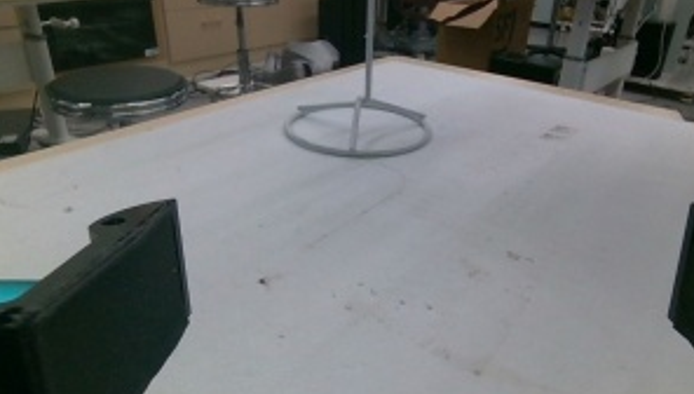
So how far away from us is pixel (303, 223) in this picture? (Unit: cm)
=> About 32.7 centimeters.
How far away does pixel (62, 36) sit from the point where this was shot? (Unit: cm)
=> It's roughly 246.0 centimeters from the lens.
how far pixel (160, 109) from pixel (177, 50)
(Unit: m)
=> Just about 1.772 meters.
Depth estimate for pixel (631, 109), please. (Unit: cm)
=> 57.1 centimeters, roughly.
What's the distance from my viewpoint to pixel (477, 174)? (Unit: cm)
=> Close to 39.8 centimeters.
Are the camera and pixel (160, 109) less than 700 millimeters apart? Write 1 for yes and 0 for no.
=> 0
